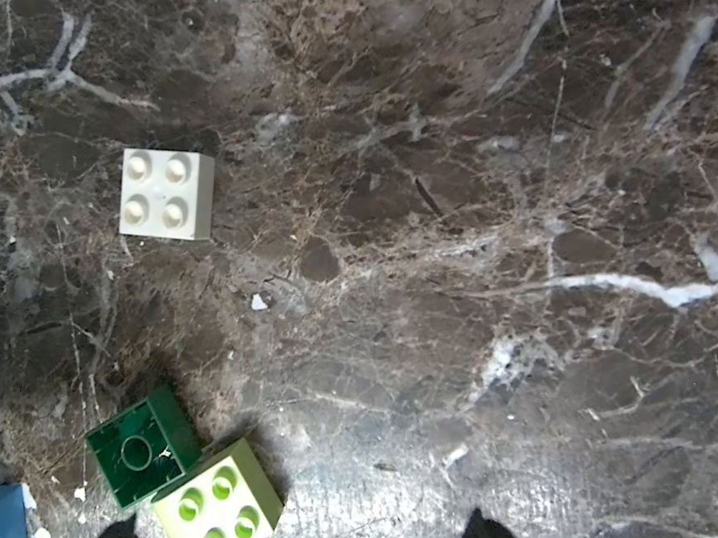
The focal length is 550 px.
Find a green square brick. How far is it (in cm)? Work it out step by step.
Pixel: (143, 445)
Opposite edges: (102, 470), (189, 422)
Span in pixels = sqrt((189 - 102)^2 + (470 - 422)^2) = 99 px
True span: about 3.8 cm
Depth = focal length * true span / span in pixels = 550 * 3.8 / 99 = 21.1 cm
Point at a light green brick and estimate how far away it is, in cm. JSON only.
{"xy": [220, 513], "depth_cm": 21.3}
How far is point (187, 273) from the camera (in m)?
0.23
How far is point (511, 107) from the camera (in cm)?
21.0
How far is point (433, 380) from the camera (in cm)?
21.7
